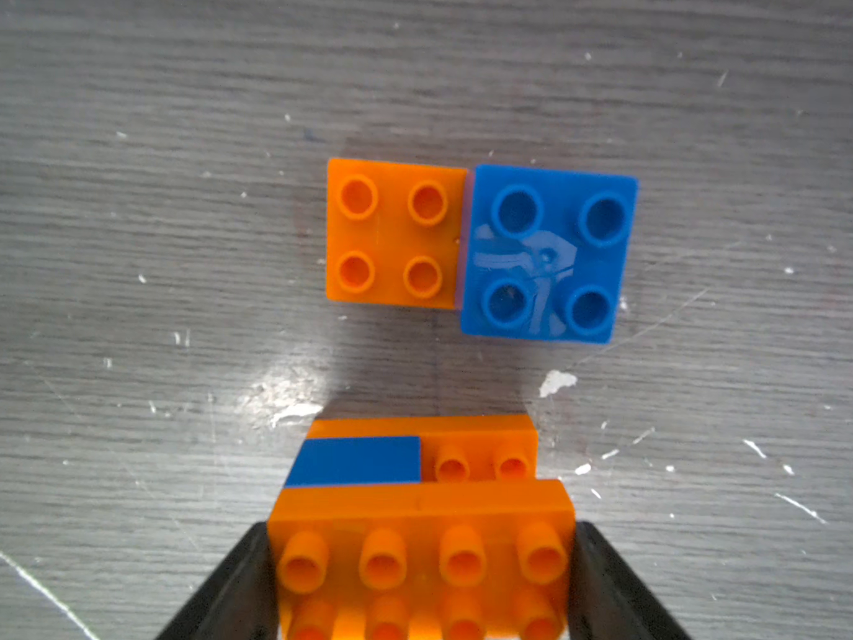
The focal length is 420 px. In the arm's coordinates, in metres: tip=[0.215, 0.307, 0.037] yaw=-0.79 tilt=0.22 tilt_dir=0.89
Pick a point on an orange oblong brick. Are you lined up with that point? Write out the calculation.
Orange oblong brick: at (425, 575)
Going straight down, the gripper lands at: (436, 541)
Error right in the image: about -0.002 m
Error up in the image: about 0.001 m
Image right, in the arm's axes = (cos(yaw), sin(yaw)) = (cos(-0.79), sin(-0.79)) = (0.704, -0.710)
Image up, in the arm's axes = (-sin(yaw), cos(yaw)) = (0.710, 0.704)
Move = error right * image right + error up * image up = -0.002 * (0.704, -0.710) + 0.001 * (0.710, 0.704) = (-0.001, 0.002) m
Goal = tip + move = (0.215, 0.307) + (-0.001, 0.002) = (0.214, 0.309) m
Distance to move = sqrt((-0.001)^2 + 0.002^2) = 0.002 m
Lined up (within 0.02 m)? 0.002 < 0.02, so yes
